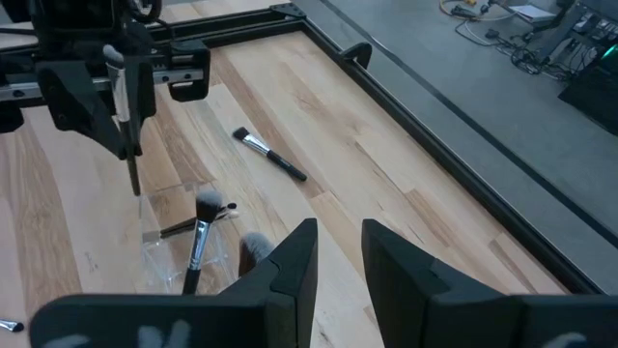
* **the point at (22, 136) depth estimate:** 40.2cm.
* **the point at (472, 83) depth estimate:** 229.2cm.
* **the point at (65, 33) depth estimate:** 22.3cm.
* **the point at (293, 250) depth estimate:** 8.0cm.
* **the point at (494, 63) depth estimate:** 249.7cm.
